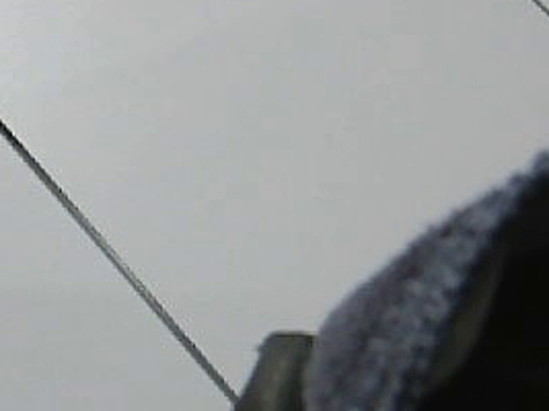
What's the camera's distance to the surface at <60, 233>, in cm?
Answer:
79.1 centimeters
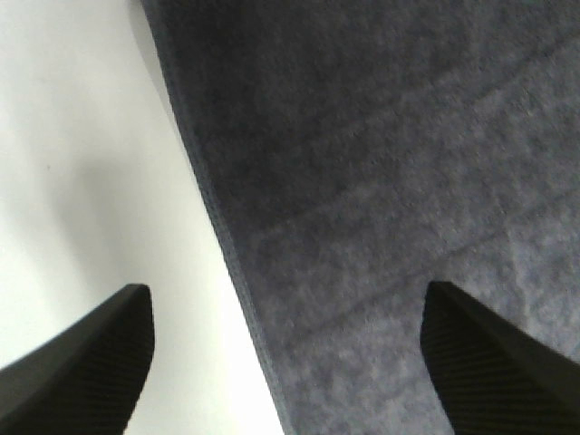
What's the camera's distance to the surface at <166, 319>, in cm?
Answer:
18.9 centimeters
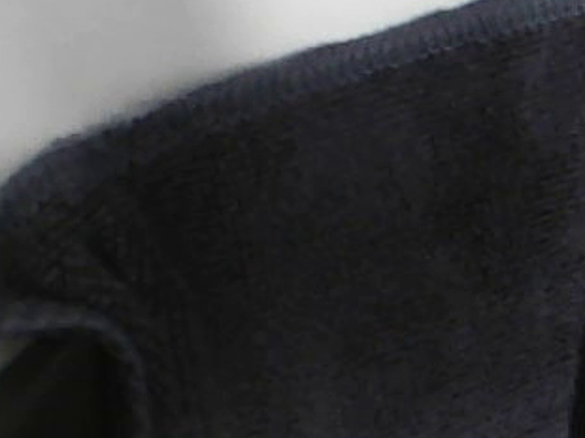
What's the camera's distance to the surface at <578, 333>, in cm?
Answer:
14.5 centimeters
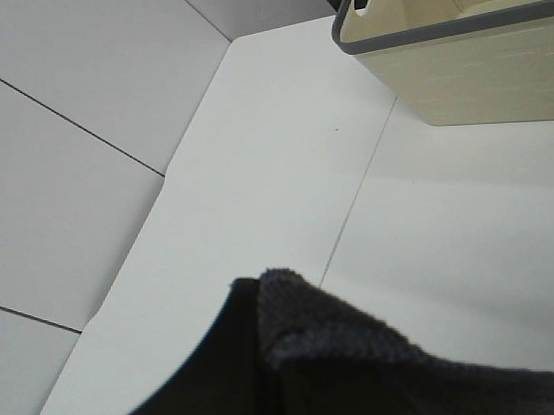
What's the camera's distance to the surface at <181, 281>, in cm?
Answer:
96.9 centimeters
